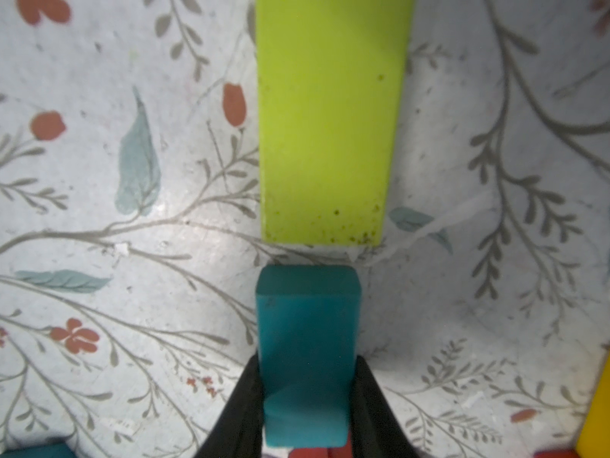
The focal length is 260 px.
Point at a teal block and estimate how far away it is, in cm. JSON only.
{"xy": [307, 298], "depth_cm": 7.2}
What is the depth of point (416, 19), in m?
0.060
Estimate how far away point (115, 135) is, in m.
0.068
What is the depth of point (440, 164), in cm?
7.2
